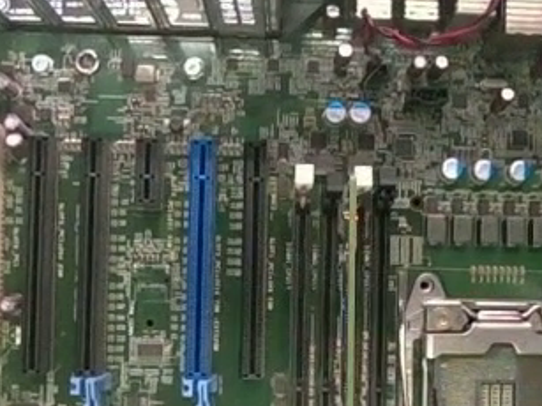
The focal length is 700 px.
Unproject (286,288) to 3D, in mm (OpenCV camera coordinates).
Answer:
(6, 34, 270)

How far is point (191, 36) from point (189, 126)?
0.036 metres

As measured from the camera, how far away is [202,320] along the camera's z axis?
264mm

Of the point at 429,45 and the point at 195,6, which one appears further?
the point at 429,45

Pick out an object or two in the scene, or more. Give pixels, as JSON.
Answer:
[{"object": "ram", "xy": [350, 355]}]

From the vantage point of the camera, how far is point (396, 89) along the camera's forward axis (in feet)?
0.916

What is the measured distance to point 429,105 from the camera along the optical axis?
274 millimetres

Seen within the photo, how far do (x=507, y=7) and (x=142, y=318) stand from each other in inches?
7.01

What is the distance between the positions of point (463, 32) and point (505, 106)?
0.108 feet

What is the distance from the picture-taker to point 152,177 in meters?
0.272

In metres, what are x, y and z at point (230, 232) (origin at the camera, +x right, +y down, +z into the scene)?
(-0.016, 0.012, 0.273)

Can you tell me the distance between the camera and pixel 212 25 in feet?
0.897

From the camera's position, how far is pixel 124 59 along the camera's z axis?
0.928ft

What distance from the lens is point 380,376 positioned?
0.865 feet

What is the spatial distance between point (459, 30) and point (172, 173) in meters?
0.124

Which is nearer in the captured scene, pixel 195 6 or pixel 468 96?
pixel 195 6

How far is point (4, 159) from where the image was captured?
276 millimetres
